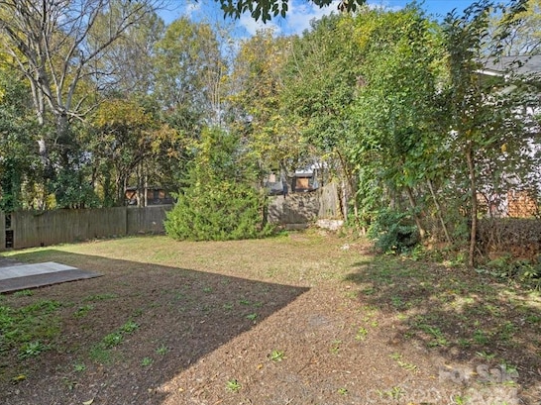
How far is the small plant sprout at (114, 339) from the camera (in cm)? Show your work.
Opposite edges: (103, 343), (122, 334)
Physical span ≈ 18.7 cm
Span in pixels = √((122 - 103)² + (343 - 334)²) = 21 px
Focal length ≈ 330 px
Depth = focal length × physical span / span in pixels = 330 × 18.7 / 21 = 293.9 cm
